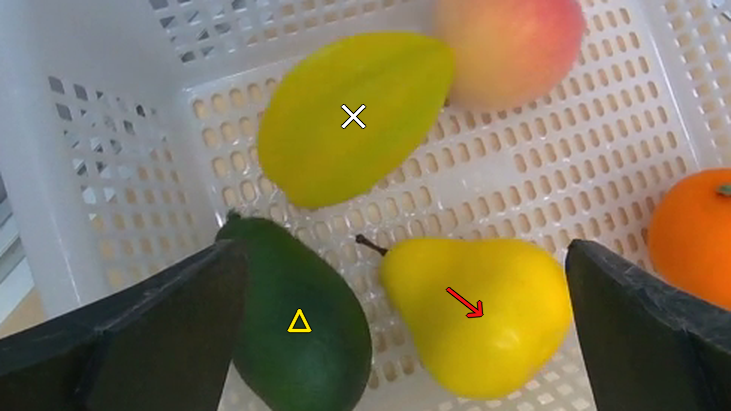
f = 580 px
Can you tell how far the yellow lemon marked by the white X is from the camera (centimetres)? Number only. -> 24.7
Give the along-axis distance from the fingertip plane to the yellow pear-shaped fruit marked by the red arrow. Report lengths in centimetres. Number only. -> 2.4
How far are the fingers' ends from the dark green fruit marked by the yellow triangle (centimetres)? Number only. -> 10.2
